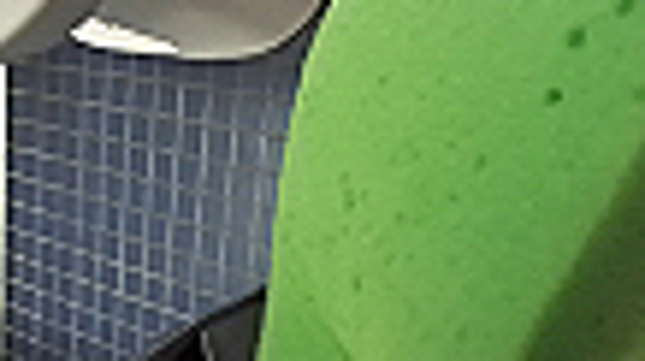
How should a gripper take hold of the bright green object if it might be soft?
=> Gently, with light pressure
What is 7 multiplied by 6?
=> 42
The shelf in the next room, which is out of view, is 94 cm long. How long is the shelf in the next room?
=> 94 cm
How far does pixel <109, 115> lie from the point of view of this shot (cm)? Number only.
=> 88
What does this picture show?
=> A bright green speckled object fills much of the view beside a blue surface of small square tiles, with a pale rounded object at the top and something black at the bottom.
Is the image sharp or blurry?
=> Blurry and low-resolution
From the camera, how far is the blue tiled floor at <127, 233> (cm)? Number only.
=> 89
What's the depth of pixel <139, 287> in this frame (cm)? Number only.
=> 88
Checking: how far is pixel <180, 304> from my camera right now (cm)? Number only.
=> 84
